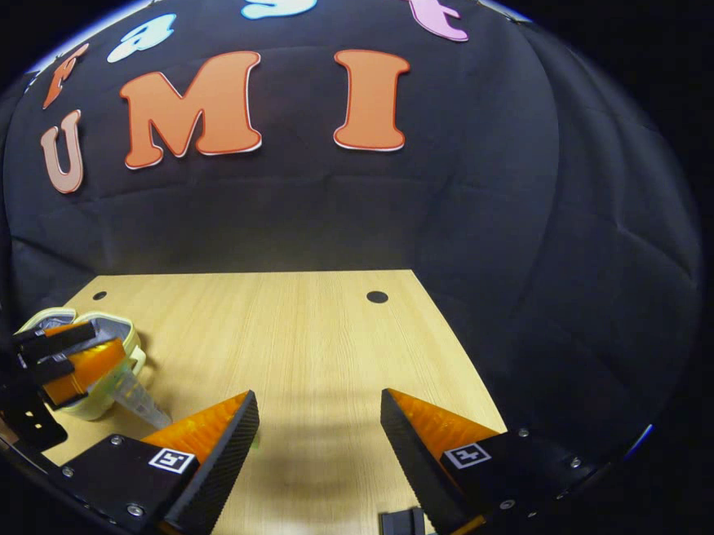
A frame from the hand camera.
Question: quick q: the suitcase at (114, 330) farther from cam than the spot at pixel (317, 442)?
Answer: yes

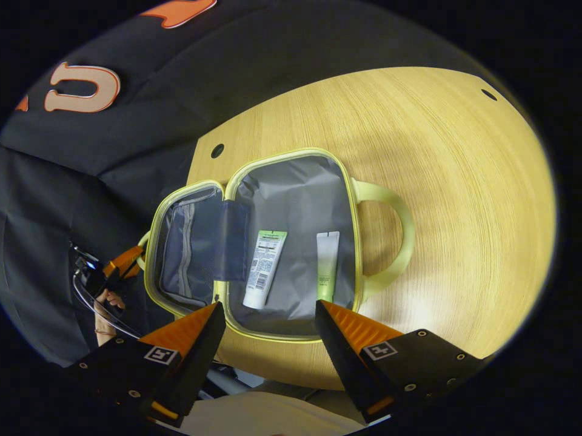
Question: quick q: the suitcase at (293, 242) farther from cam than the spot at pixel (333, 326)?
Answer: yes

